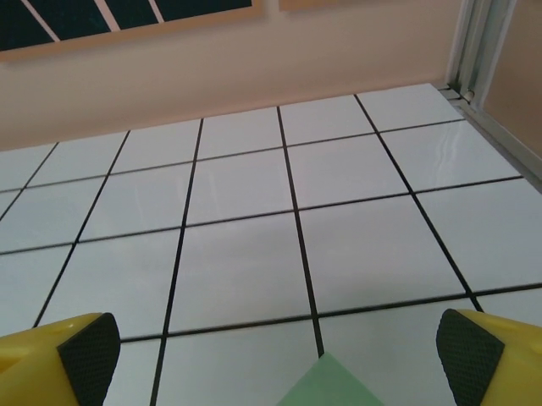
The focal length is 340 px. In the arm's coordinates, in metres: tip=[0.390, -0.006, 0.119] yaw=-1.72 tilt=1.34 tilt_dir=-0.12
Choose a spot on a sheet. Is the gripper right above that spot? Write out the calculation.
Sheet: at (332, 386)
Where the gripper would land: below the image
Error right in the image: about 0.016 m
Error up in the image: about 0.028 m
Image right, in the arm's axes = (cos(yaw), sin(yaw)) = (cos(-1.72), sin(-1.72)) = (-0.149, -0.989)
Image up, in the arm's axes = (-sin(yaw), cos(yaw)) = (0.989, -0.149)
Move = error right * image right + error up * image up = 0.016 * (-0.149, -0.989) + 0.028 * (0.989, -0.149) = (0.025, -0.020) m
New position = tip + move = (0.390, -0.006) + (0.025, -0.020) = (0.415, -0.026) m
Distance to move = sqrt(0.025^2 + (-0.020)^2) = 0.032 m
Lined up (within 0.02 m)? 0.032 >= 0.02, so no
